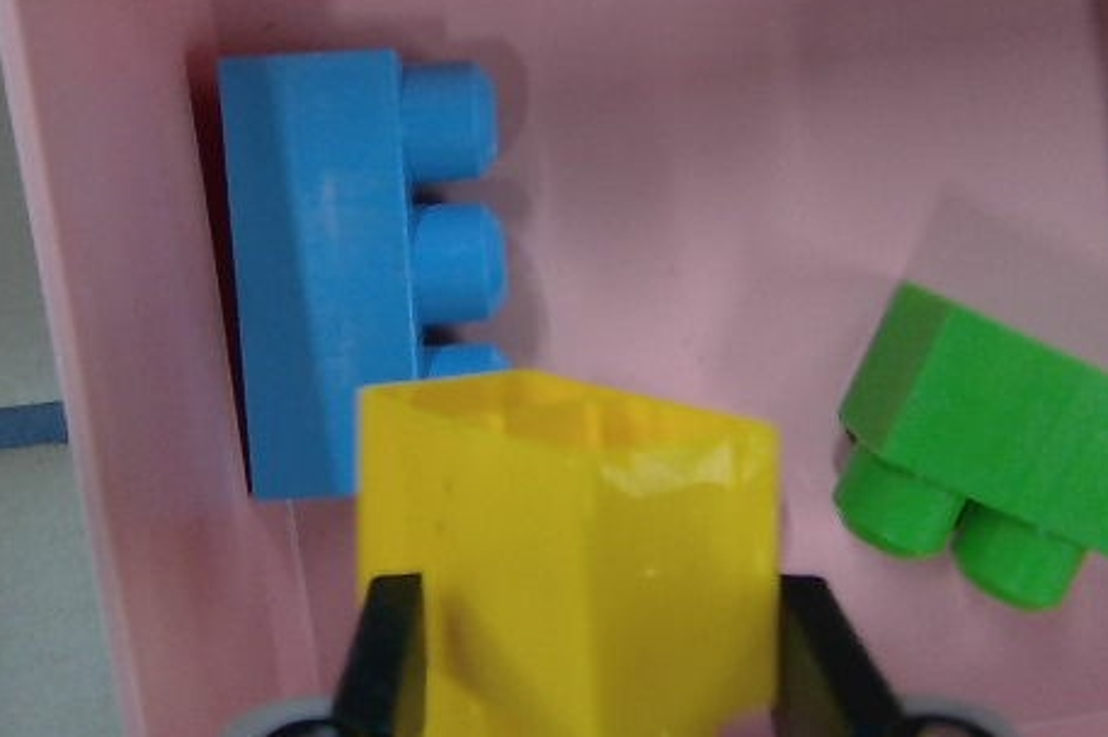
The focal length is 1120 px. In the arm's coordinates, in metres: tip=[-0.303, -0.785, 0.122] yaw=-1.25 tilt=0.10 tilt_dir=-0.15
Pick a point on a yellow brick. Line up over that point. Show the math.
Yellow brick: at (568, 570)
Going straight down, the gripper lands at: (612, 628)
Offset right in the image ≈ -0.008 m
Offset up in the image ≈ 0.017 m
Image right, in the arm's axes = (cos(yaw), sin(yaw)) = (cos(-1.25), sin(-1.25)) = (0.315, -0.949)
Image up, in the arm's axes = (-sin(yaw), cos(yaw)) = (0.949, 0.315)
Move = offset right × image right + offset up × image up = -0.008 × (0.315, -0.949) + 0.017 × (0.949, 0.315) = (0.014, 0.013) m
Target = tip + move = (-0.303, -0.785) + (0.014, 0.013) = (-0.289, -0.772) m
Distance to move = √(0.014² + 0.013²) = 0.019 m
Lined up before the move (within 0.02 m)? 0.019 < 0.02, so yes
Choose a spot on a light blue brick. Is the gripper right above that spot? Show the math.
Light blue brick: at (328, 270)
Going straight down, the gripper lands at: (612, 628)
Offset right in the image ≈ -0.050 m
Offset up in the image ≈ 0.047 m
Image right, in the arm's axes = (cos(yaw), sin(yaw)) = (cos(-1.25), sin(-1.25)) = (0.315, -0.949)
Image up, in the arm's axes = (-sin(yaw), cos(yaw)) = (0.949, 0.315)
Move = offset right × image right + offset up × image up = -0.050 × (0.315, -0.949) + 0.047 × (0.949, 0.315) = (0.029, 0.062) m
Target = tip + move = (-0.303, -0.785) + (0.029, 0.062) = (-0.274, -0.723) m
Distance to move = √(0.029² + 0.062²) = 0.068 m
Lined up (within 0.02 m)? 0.068 ≥ 0.02, so no
